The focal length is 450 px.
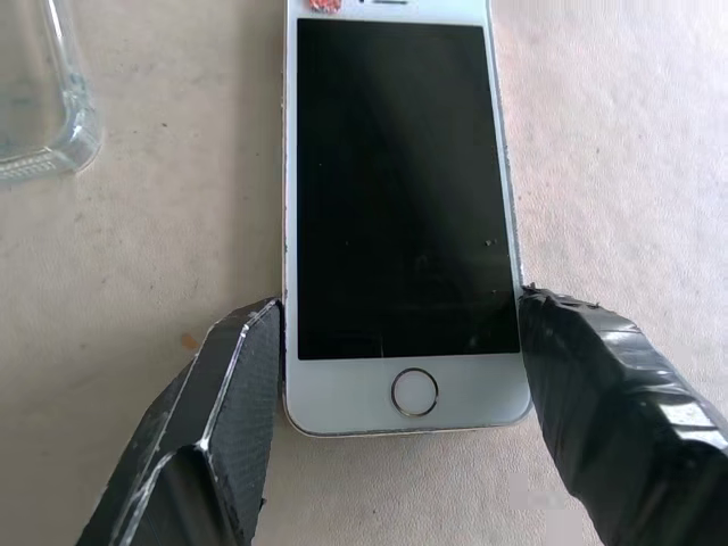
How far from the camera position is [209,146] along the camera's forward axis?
0.372ft

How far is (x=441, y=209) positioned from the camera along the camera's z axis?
10.6 centimetres

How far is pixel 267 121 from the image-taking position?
0.116m

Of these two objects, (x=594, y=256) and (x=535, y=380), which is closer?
(x=535, y=380)

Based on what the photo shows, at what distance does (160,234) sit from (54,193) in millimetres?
27

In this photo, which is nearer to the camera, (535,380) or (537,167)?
(535,380)

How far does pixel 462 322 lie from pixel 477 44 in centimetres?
7.4

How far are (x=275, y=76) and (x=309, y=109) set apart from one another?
0.063ft

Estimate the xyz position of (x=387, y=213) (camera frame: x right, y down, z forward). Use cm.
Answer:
(0.7, -1.4, 10.4)

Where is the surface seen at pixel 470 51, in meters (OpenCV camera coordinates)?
(0.029, -0.058, 0.117)

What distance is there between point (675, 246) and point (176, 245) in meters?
0.128

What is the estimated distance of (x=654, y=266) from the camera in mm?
116

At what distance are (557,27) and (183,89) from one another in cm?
10.8

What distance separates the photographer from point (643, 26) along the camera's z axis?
0.134 metres

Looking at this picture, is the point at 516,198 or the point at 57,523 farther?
the point at 516,198

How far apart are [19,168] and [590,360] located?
12.8 cm

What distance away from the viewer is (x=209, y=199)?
0.110 metres

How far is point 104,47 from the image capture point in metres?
0.117

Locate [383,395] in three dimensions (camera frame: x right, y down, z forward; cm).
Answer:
(0.5, 2.6, 9.6)

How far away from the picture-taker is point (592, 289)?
0.113 metres

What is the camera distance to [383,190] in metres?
0.106
